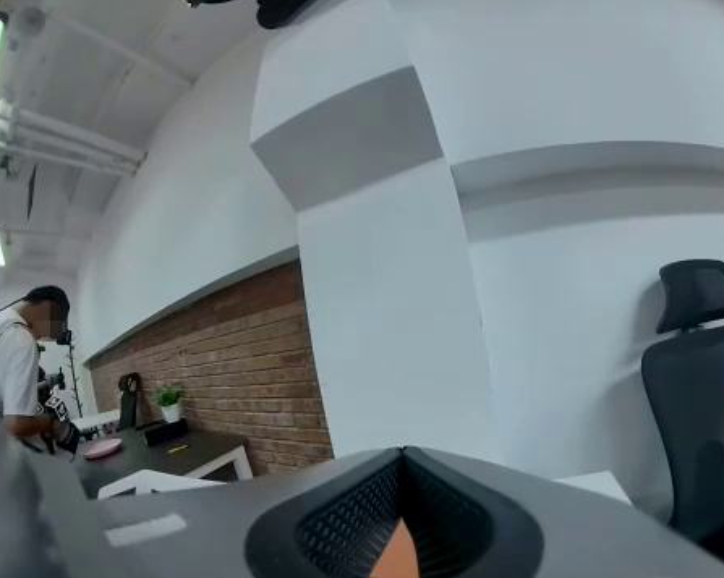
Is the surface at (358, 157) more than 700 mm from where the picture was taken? no
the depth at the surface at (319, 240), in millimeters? about 622 mm
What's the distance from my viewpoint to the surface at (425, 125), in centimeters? about 46.1 cm
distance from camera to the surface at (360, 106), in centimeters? about 46.0 cm
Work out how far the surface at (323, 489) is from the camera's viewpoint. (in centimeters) about 6.0 cm
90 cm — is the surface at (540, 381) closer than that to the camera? yes
